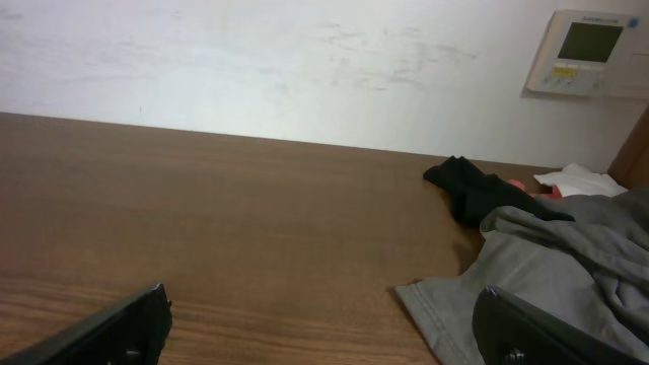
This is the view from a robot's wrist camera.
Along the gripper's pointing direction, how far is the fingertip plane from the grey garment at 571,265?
17.0 centimeters
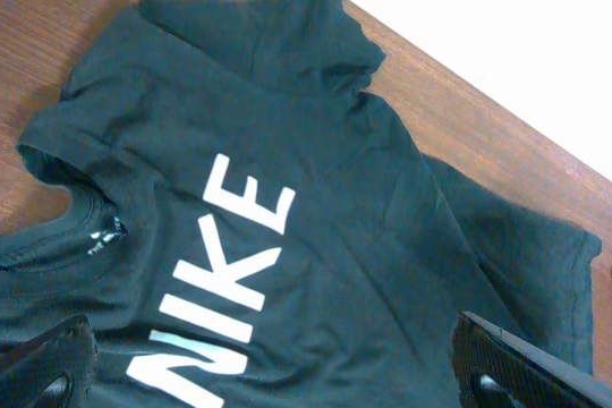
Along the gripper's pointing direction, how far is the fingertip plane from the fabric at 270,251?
22.1 centimeters
